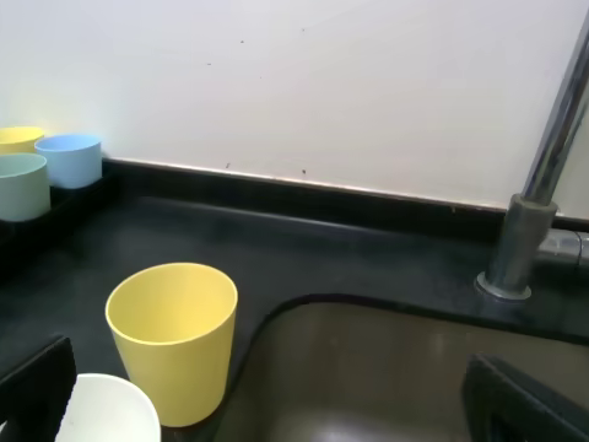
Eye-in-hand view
In a horizontally mirrored copy of this shot, the faucet sits on which side of the blue cup located at x=66, y=161, right or left?
Left
Coming at the faucet from the side opposite the blue cup located at x=66, y=161: is that the right or left in the camera image?
Right
Suppose a leash fixed at the camera lets a toy go as far as the yellow cup located at x=173, y=305 at most. Could the toy get to the blue cup located at x=66, y=161?
No
